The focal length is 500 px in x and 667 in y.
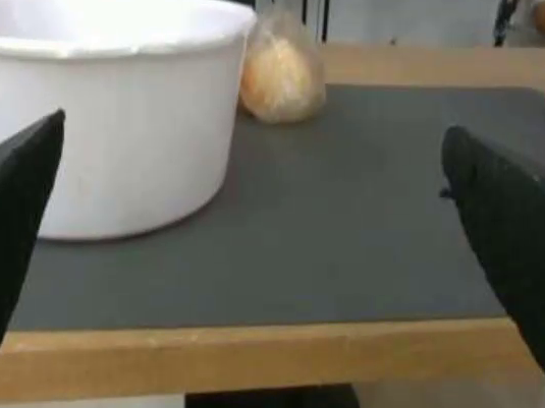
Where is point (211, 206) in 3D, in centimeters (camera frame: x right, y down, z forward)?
(-4.4, 0.1, 35.5)

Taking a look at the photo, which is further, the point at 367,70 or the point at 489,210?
the point at 367,70

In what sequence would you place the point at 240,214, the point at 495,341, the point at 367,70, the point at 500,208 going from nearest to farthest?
the point at 500,208 < the point at 495,341 < the point at 240,214 < the point at 367,70

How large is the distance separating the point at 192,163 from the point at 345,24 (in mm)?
3096

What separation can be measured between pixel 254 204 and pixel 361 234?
7.6 cm

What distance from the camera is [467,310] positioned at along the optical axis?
290mm

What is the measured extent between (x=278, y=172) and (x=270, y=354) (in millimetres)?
161

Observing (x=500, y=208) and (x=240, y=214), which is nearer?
(x=500, y=208)

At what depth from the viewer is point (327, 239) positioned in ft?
1.10

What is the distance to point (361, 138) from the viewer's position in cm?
48.4

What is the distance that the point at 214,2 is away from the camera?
0.40m

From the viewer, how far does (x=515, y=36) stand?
228.5 centimetres

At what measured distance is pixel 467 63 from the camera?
2.649 ft

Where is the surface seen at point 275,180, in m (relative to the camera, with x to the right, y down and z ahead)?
(0.002, -0.015, 0.397)

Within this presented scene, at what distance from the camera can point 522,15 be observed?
2244 mm

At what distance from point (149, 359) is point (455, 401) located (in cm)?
143.7

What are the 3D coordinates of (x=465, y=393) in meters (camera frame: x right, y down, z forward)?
(0.552, 0.407, 1.552)

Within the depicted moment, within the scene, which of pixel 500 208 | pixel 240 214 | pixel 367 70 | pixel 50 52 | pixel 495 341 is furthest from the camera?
pixel 367 70

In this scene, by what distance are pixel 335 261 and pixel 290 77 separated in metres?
0.20

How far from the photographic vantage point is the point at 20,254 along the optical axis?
4.05 inches

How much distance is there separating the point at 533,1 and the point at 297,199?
2191 millimetres

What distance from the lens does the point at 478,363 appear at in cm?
29.5

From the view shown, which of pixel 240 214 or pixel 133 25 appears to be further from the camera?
pixel 133 25
